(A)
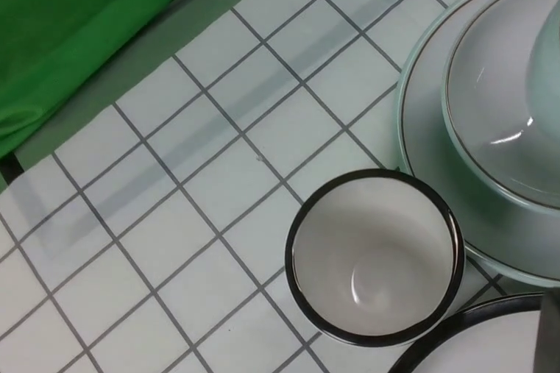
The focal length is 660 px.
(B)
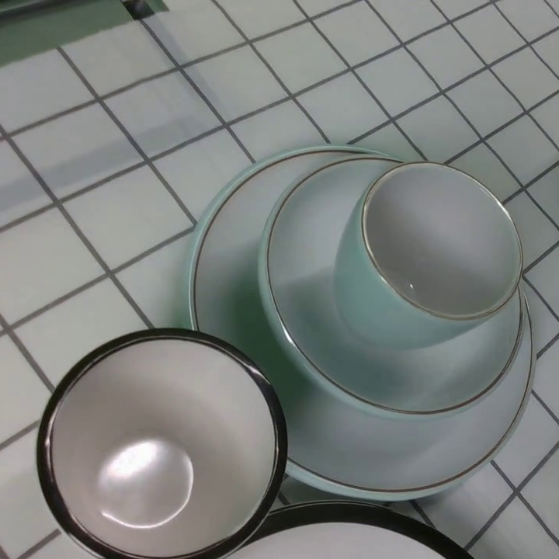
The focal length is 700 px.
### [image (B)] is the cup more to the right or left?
Right.

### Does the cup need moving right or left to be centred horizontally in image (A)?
Left.

